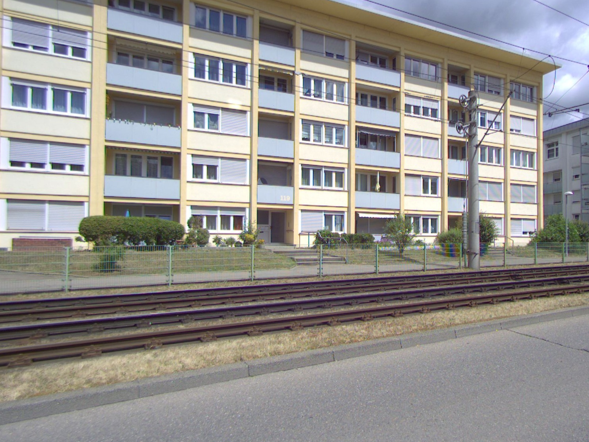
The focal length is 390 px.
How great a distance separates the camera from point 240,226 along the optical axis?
2235 cm

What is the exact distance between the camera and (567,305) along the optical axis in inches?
264

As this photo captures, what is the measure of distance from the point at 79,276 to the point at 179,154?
10020 millimetres

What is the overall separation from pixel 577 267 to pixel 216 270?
50.0 ft

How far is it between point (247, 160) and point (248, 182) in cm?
119

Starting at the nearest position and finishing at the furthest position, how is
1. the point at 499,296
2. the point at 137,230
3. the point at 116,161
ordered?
the point at 499,296
the point at 137,230
the point at 116,161

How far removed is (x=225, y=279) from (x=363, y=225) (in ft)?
50.4

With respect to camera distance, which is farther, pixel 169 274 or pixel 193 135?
pixel 193 135

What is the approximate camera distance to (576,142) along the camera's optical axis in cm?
4060

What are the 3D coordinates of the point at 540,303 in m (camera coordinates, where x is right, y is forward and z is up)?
(4.95, 7.48, -1.60)

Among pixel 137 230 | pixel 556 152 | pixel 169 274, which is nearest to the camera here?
pixel 169 274

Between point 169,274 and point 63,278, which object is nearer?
point 63,278

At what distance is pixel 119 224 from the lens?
17.8 m

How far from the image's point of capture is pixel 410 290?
32.7 ft

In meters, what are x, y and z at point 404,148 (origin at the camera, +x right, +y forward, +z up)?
(7.55, 26.29, 4.79)

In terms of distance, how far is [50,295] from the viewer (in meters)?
9.23

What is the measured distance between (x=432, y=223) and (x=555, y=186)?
28.8m

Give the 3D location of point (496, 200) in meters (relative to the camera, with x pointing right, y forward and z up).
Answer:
(15.66, 29.10, 1.51)

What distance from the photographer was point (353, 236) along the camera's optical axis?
2149 centimetres

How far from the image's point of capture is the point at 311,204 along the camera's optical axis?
77.7 ft

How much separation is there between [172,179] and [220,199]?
8.63 feet

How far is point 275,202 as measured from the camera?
2274 cm

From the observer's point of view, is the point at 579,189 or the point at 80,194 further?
the point at 579,189
